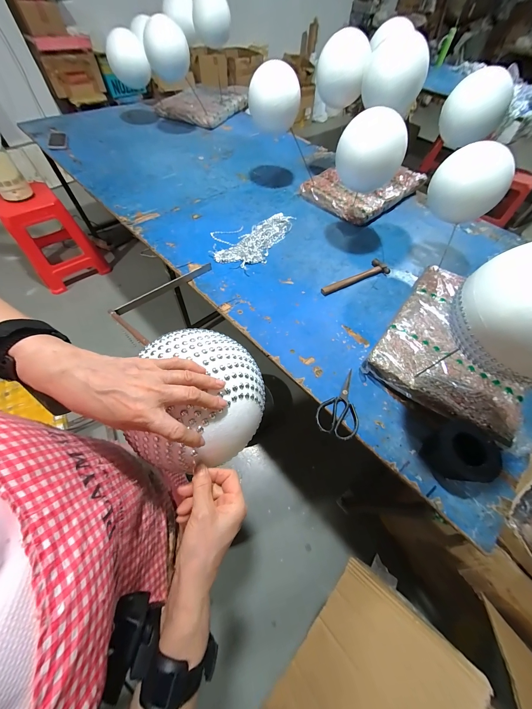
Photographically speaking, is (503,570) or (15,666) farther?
(503,570)

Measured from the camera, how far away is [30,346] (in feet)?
0.74

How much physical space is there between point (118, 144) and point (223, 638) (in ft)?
7.84

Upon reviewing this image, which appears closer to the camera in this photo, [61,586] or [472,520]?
[61,586]

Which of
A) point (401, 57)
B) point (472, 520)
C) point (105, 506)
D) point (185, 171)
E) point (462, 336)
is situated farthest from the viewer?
point (185, 171)

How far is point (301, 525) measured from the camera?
1.10 m

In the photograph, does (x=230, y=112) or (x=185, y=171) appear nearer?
(x=185, y=171)

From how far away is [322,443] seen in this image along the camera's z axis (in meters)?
1.21

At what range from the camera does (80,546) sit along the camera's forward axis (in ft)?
0.61

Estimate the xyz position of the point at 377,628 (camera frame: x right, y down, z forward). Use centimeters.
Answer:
(21.7, 53.2, 47.9)

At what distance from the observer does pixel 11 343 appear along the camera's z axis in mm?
222

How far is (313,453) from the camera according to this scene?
1.21 metres

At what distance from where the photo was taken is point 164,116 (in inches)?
63.30

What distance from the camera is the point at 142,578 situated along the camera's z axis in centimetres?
28.6

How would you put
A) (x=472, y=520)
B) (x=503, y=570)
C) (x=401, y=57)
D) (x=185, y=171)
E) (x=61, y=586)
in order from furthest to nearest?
1. (x=185, y=171)
2. (x=401, y=57)
3. (x=503, y=570)
4. (x=472, y=520)
5. (x=61, y=586)

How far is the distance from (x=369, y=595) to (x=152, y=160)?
74.94 inches

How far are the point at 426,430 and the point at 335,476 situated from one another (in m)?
0.68

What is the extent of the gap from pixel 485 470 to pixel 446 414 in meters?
0.13

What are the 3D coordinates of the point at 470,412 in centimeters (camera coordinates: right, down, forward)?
(47.8, 13.6, 57.8)

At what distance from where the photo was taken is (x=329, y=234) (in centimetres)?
104.3

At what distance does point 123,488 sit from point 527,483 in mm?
854

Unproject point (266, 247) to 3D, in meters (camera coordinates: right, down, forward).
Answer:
(0.004, -0.409, 0.939)

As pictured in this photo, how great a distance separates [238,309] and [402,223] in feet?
3.01
